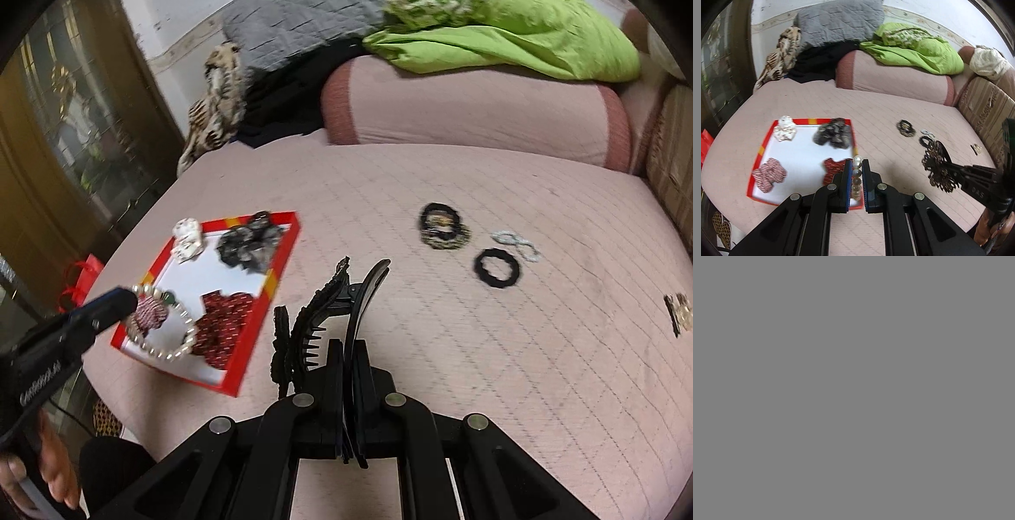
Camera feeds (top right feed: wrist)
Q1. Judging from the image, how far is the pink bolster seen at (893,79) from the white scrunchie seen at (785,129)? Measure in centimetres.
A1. about 58.3cm

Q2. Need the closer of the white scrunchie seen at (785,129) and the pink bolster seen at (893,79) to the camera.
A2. the white scrunchie

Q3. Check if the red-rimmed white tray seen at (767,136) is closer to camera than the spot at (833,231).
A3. nope

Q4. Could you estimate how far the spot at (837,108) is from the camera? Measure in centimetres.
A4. about 47.6cm

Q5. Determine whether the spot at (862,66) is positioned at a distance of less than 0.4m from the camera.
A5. nope

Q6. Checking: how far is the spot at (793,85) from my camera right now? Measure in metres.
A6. about 0.580m

